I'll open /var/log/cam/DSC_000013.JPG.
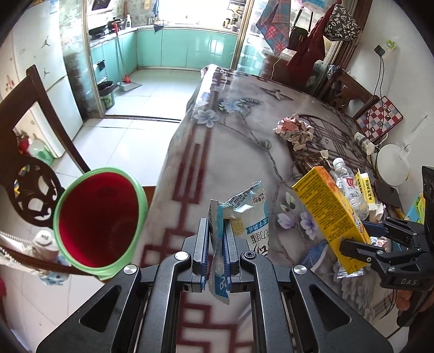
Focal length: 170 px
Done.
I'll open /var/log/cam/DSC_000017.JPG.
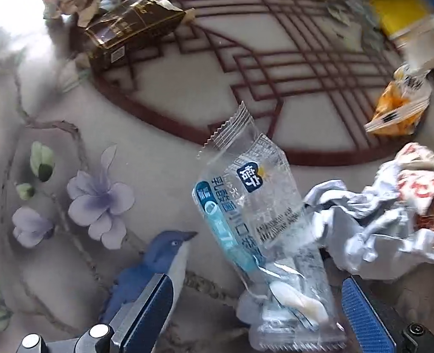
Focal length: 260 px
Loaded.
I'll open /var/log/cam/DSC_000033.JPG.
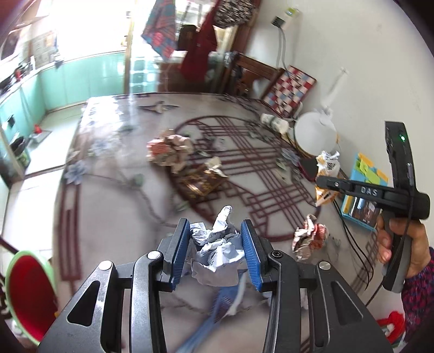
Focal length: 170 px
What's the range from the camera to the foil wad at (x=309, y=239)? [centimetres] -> 24.8 cm.
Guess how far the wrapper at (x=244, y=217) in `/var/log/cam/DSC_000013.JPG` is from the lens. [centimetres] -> 14.3 cm.
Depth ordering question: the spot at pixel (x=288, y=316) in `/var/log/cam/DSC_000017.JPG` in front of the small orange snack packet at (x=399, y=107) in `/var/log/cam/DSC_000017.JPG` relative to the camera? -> Yes.
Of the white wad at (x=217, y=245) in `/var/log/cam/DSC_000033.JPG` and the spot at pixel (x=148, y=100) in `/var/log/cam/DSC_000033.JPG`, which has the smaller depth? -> The white wad at (x=217, y=245) in `/var/log/cam/DSC_000033.JPG`.
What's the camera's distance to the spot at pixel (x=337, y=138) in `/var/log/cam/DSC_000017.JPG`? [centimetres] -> 18.1 cm.
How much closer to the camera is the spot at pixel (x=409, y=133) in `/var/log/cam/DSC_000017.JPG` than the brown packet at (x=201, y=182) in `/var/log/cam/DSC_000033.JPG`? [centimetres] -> 10.0 cm.
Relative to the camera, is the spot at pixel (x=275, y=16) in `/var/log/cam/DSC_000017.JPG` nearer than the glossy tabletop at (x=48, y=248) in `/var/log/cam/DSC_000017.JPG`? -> No.
